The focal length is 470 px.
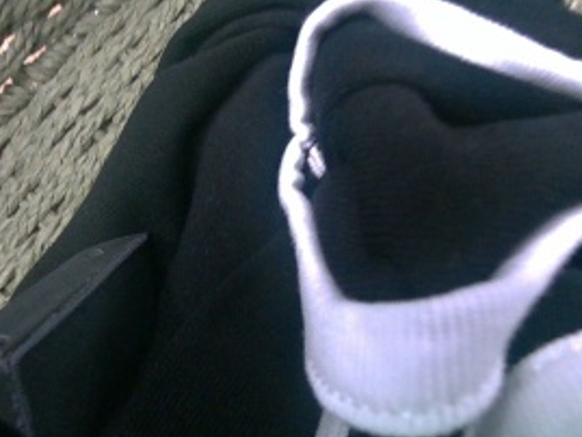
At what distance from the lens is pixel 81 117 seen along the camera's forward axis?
0.461 feet

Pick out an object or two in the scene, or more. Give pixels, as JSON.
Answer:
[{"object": "bunched cloth", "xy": [210, 284]}]

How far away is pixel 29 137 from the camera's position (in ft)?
0.469

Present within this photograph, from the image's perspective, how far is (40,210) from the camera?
136 millimetres

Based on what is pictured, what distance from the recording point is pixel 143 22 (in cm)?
14.6

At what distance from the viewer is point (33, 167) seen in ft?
0.460

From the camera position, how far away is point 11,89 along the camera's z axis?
5.70 inches

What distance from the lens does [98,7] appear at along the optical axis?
14.8cm

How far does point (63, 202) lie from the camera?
0.450 feet
